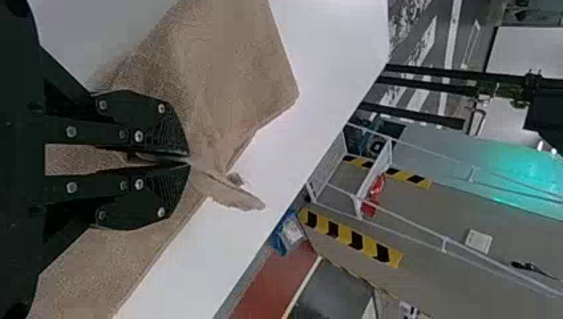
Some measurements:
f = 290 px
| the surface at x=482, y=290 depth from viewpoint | 162 cm |
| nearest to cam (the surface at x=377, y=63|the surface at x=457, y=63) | the surface at x=377, y=63 |
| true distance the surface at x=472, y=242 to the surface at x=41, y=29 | 216 cm |
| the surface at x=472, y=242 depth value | 178 cm |
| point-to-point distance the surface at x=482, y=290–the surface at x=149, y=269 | 193 cm |
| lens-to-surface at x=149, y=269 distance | 30 cm |
